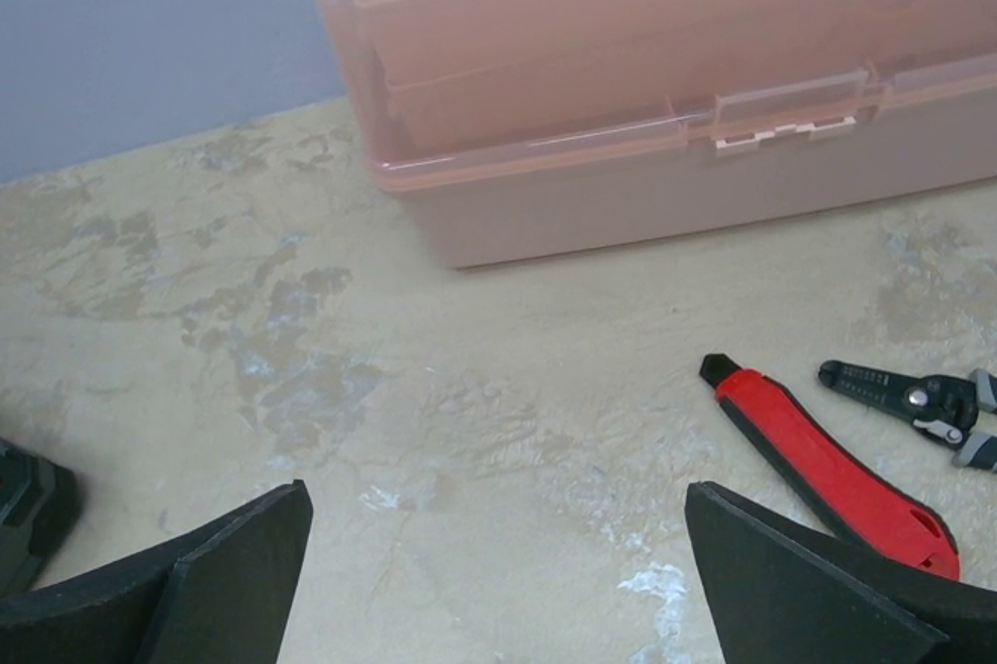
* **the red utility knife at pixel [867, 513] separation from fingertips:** 25 cm
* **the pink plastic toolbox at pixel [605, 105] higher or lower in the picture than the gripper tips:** Higher
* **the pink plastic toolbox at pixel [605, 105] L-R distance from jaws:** Right by 5 cm
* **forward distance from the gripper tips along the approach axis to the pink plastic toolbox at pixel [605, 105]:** 23 cm
